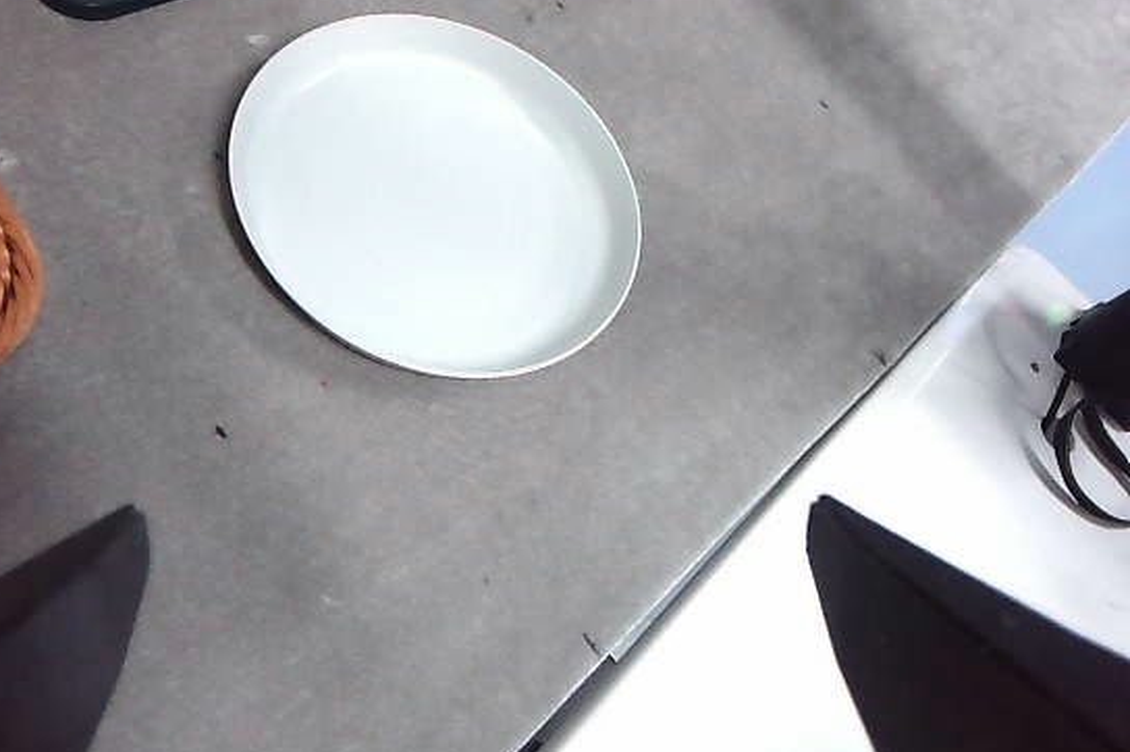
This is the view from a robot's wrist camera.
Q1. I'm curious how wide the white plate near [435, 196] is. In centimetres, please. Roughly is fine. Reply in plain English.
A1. Maybe 19 cm.

